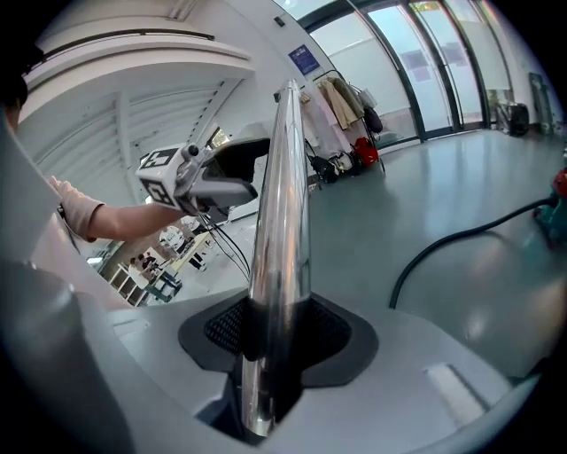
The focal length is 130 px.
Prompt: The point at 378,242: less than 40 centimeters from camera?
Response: no

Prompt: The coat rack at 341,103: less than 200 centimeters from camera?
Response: yes

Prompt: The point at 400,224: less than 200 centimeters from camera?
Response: yes

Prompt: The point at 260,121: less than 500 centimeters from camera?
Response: yes

